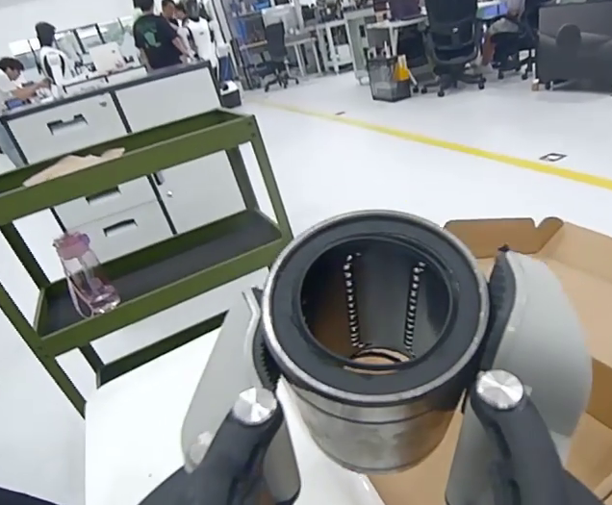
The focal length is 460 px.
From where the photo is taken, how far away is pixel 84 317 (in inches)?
47.81

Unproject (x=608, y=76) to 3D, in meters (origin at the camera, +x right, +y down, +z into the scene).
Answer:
(2.007, -1.215, 2.833)

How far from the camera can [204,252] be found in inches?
55.62

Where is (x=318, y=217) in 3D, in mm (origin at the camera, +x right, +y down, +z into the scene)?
(52, -181, 2452)

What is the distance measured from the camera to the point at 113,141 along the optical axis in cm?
133.7

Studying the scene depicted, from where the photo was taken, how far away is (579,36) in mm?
2953

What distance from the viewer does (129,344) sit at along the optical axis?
74.10 inches

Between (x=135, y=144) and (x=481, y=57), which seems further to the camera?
(x=481, y=57)

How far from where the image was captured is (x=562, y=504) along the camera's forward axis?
0.201ft

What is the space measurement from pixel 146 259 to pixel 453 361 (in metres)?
1.43

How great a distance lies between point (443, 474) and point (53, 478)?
4.483 feet

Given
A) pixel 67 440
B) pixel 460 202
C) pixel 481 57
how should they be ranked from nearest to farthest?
pixel 67 440 → pixel 460 202 → pixel 481 57

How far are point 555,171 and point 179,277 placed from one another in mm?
1805

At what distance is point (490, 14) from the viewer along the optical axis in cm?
412.5

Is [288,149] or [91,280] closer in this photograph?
[91,280]

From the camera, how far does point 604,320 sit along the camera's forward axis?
0.40 metres

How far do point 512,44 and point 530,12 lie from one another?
13.20 inches
